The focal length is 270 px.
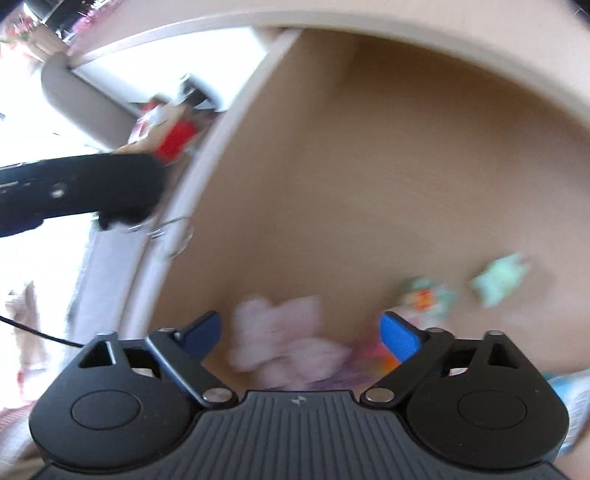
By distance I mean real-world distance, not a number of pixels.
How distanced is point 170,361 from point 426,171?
0.24 m

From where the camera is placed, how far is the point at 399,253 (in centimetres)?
22.2

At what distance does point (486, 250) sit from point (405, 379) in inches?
7.91

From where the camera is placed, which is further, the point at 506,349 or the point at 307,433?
the point at 506,349

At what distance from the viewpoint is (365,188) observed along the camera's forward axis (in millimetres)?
236

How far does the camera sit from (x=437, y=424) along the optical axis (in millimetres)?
42

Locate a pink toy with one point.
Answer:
(284, 336)

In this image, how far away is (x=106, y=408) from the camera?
0.04m

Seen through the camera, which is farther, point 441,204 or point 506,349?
point 441,204

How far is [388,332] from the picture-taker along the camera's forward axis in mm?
116

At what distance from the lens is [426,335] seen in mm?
92

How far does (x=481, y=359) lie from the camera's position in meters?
0.06

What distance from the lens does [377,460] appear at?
0.119 ft

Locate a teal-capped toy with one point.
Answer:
(427, 295)

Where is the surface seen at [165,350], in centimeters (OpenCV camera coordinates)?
(-4.2, 3.1, 7.3)

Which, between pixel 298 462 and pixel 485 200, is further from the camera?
pixel 485 200

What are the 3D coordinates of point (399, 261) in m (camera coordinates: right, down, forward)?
(0.082, 0.009, 0.221)

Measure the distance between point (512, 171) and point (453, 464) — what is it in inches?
10.57
